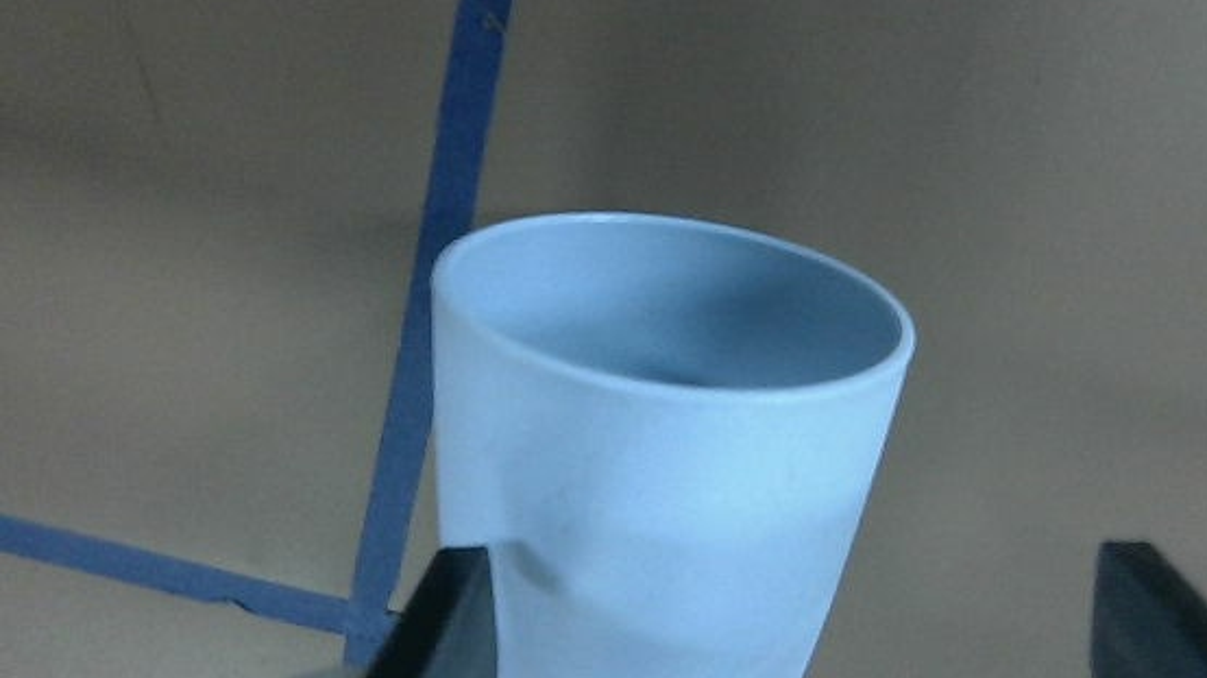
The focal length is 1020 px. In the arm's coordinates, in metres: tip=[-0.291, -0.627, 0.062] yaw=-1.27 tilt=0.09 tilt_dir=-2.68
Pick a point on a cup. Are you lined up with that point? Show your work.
Cup: pixel (665, 389)
Where the gripper would land: (787, 573)
Offset right in the picture ≈ -0.017 m
Offset up in the picture ≈ 0.036 m
Picture right, in the arm's axes = (cos(yaw), sin(yaw)) = (cos(-1.27), sin(-1.27)) = (0.296, -0.955)
Picture up, in the arm's axes = (-sin(yaw), cos(yaw)) = (0.955, 0.296)
Move = offset right × picture right + offset up × picture up = -0.017 × (0.296, -0.955) + 0.036 × (0.955, 0.296) = (0.029, 0.027) m
New position = tip + move = (-0.291, -0.627) + (0.029, 0.027) = (-0.262, -0.600) m
Length of the move = √(0.029² + 0.027²) = 0.040 m
Lined up (within 0.02 m)? 0.040 ≥ 0.02, so no
